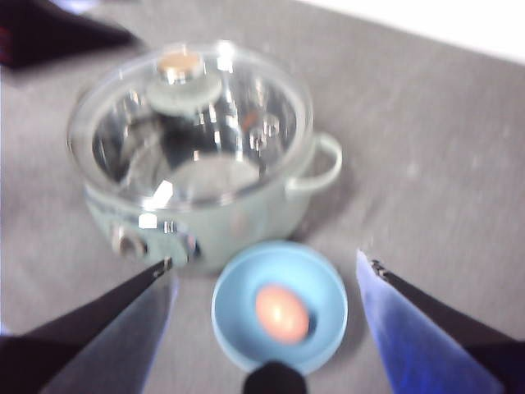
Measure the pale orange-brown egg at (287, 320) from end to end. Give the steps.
Real size ≈ 5.9 cm
Endpoints: (261, 289), (302, 338)
Size in the image = √((302 - 261)² + (338 - 289)²) = 64 px
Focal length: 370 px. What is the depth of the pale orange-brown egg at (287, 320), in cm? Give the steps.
Distance = focal length × real size / size in the image = 370 × 5.9 / 64 = 34.1 cm
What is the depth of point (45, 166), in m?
0.517
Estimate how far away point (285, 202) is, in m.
0.350
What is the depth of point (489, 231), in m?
0.440
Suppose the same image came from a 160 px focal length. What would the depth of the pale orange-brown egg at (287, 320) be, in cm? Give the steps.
Distance = focal length × real size / size in the image = 160 × 5.9 / 64 = 14.8 cm
